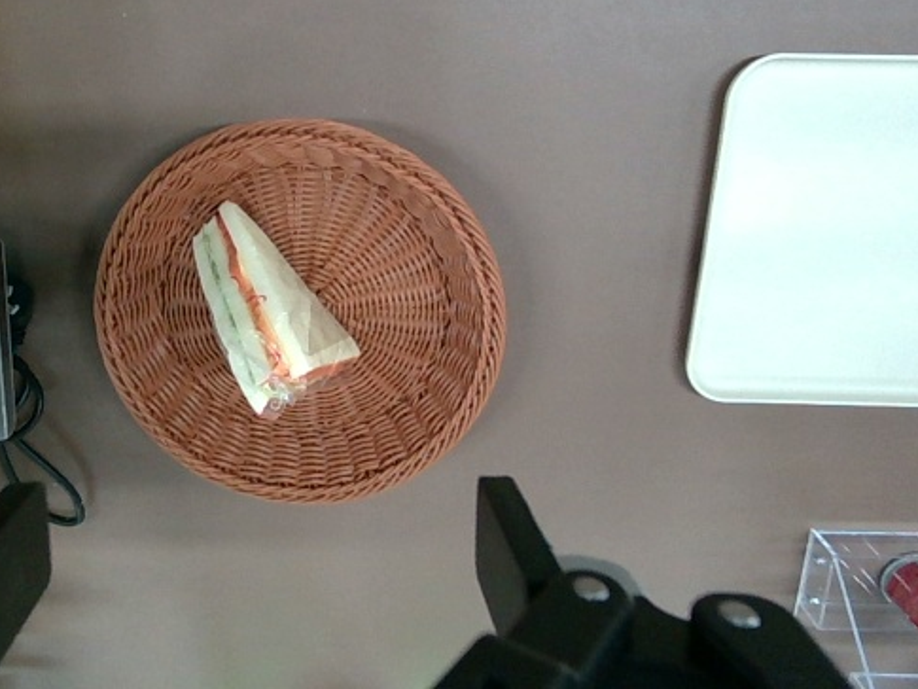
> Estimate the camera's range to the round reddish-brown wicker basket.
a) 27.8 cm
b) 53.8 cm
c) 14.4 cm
b
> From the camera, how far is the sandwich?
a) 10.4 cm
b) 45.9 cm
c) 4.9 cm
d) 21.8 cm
b
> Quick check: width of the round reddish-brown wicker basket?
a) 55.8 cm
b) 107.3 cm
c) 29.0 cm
c
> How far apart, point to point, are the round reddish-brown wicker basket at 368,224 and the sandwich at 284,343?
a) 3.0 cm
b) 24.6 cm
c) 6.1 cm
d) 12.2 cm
d
